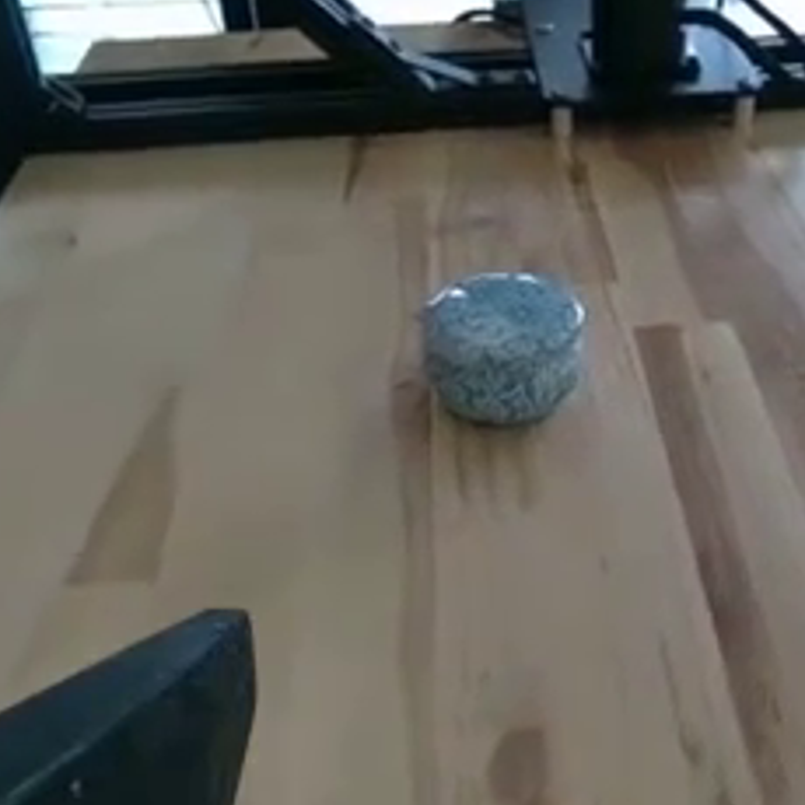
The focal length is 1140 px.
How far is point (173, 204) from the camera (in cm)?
59.5
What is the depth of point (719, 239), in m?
0.555
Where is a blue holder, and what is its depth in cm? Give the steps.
Location: (505, 348)
Endpoints: (421, 348), (586, 348)
Apparent span = 586 - 421 = 165 px
Physical span ≈ 6.3 cm
Distance from the camera = focal length * physical span / apparent span = 1140 * 6.3 / 165 = 43.5 cm
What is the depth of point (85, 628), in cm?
36.4
